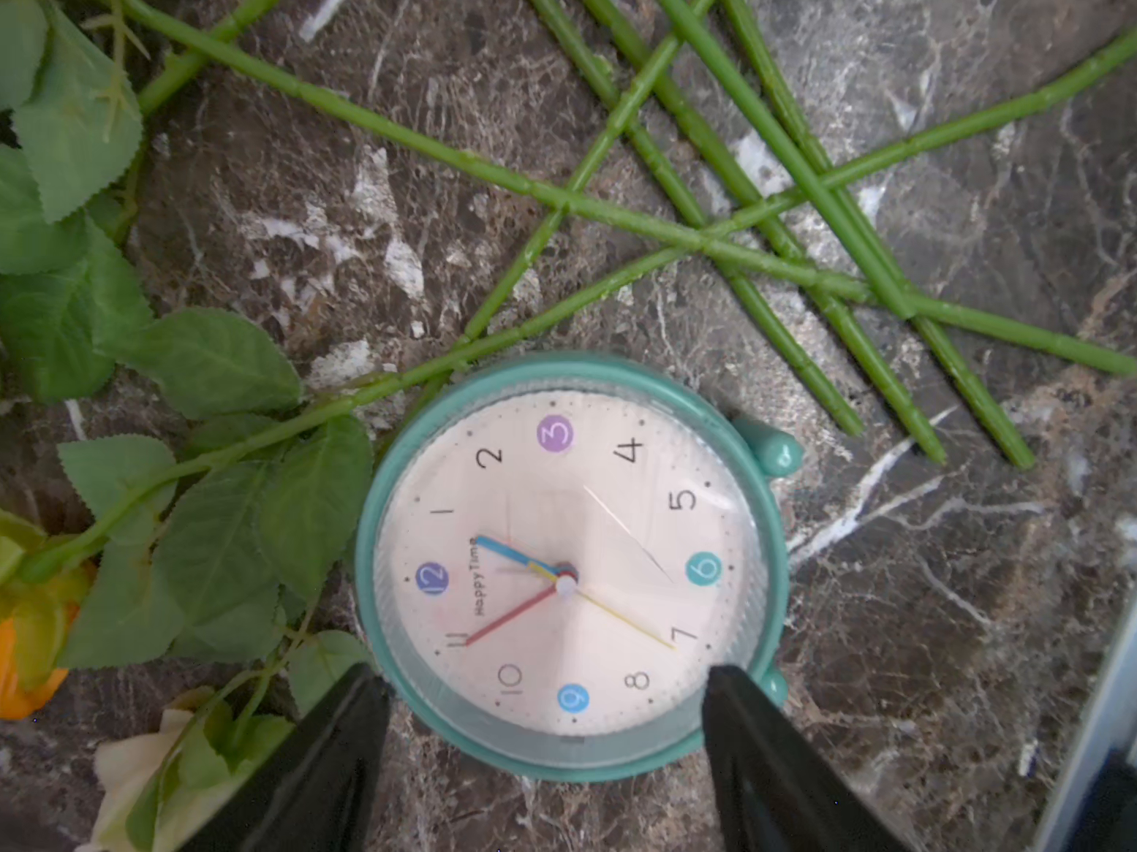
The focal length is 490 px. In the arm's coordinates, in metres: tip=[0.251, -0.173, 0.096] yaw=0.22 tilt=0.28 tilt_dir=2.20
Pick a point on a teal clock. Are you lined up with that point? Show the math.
Teal clock: pixel (572, 564)
Spot straight below the gripper: (560, 583)
Error right in the picture ≈ 0.004 m
Error up in the picture ≈ 0.004 m
Picture right, in the arm's axes = (cos(yaw), sin(yaw)) = (cos(0.22), sin(0.22)) = (0.976, 0.218)
Picture up, in the arm's axes = (-sin(yaw), cos(yaw)) = (-0.218, 0.976)
Move = error right × picture right + error up × picture up = 0.004 × (0.976, 0.218) + 0.004 × (-0.218, 0.976) = (0.003, 0.005) m
Target = tip + move = (0.251, -0.173) + (0.003, 0.005) = (0.254, -0.168) m
Distance to move = √(0.003² + 0.005²) = 0.006 m
Lined up (within 0.02 m)? 0.006 < 0.02, so yes
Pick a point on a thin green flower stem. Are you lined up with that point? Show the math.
Thin green flower stem: pixel (782, 101)
Spot straight below the gripper: (560, 583)
Error right in the picture ≈ 0.060 m
Error up in the picture ≈ 0.121 m
Picture right, in the arm's axes = (cos(yaw), sin(yaw)) = (cos(0.22), sin(0.22)) = (0.976, 0.218)
Picture up, in the arm's axes = (-sin(yaw), cos(yaw)) = (-0.218, 0.976)
Move = error right × picture right + error up × picture up = 0.060 × (0.976, 0.218) + 0.121 × (-0.218, 0.976) = (0.032, 0.131) m
Target = tip + move = (0.251, -0.173) + (0.032, 0.131) = (0.283, -0.042) m
Distance to move = √(0.032² + 0.131²) = 0.135 m
Lined up (within 0.02 m)? 0.135 ≥ 0.02, so no
